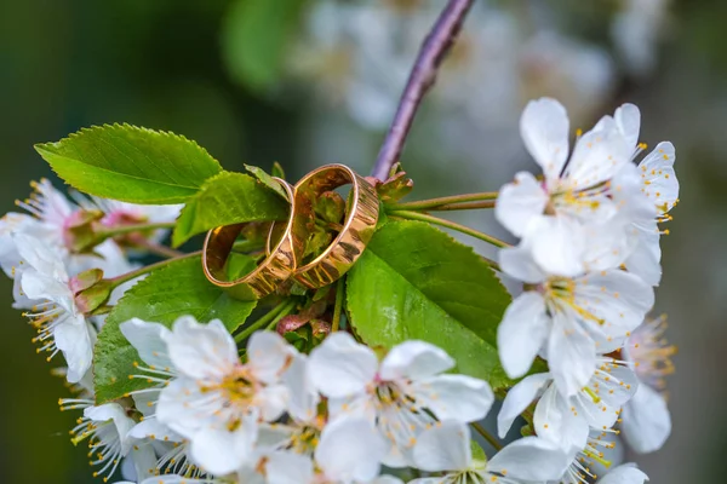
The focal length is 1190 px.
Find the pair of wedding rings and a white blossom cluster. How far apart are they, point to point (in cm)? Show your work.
Pair of wedding rings: at (298, 237), depth: about 20.0 cm
White blossom cluster: at (587, 283), depth: about 19.1 cm
Offset in the image plane: about 4.7 cm
Depth offset = 20.0 - 19.1 = 0.9 cm
Straight-line distance = sqrt(offset in the image plane^2 + depth offset^2) = sqrt(4.7^2 + 0.9^2) = 4.8 cm
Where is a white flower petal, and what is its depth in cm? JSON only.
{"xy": [530, 460], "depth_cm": 19.3}
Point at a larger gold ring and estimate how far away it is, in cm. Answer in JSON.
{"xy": [350, 226], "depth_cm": 19.5}
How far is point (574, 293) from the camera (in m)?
0.192
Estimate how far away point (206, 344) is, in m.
0.184
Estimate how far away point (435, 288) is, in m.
0.194
